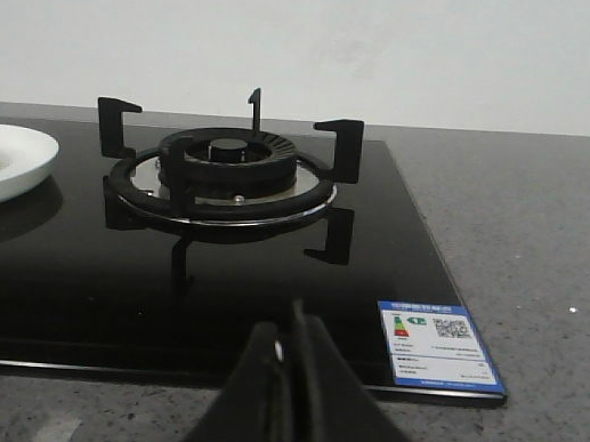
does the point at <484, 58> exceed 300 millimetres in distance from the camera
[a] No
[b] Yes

b

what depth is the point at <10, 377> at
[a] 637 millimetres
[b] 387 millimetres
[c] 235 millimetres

c

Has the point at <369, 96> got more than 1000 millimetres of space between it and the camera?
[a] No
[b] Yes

a

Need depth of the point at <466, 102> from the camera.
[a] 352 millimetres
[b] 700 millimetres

b

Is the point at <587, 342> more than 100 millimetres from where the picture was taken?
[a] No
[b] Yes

b

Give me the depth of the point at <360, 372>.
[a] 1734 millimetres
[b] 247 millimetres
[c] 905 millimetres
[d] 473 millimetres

b

